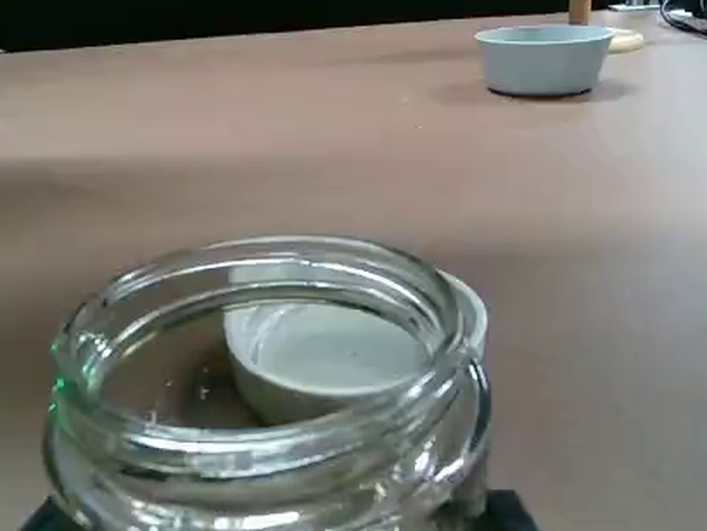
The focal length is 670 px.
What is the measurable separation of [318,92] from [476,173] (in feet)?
0.96

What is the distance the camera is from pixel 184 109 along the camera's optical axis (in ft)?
2.05

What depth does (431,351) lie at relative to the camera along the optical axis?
0.16m

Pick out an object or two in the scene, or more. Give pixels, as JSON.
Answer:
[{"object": "bottle", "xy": [273, 426]}]

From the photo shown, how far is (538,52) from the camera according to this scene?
1.823 feet

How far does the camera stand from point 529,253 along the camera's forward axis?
30.1cm

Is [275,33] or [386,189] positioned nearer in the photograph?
[386,189]

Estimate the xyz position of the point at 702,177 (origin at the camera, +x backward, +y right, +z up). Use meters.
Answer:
(-0.378, 0.194, 0.049)

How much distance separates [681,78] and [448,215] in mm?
400

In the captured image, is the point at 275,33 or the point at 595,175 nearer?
the point at 595,175

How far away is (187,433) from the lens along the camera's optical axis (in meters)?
0.12

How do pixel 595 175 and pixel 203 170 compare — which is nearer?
pixel 595 175

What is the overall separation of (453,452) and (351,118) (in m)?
0.45

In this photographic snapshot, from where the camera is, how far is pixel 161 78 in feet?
2.61

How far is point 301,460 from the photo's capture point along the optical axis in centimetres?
11.5

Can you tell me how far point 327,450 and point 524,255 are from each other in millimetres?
202

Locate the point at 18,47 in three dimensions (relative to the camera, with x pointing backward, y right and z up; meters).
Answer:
(-1.119, -0.575, 0.374)

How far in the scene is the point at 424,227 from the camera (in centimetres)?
33.4
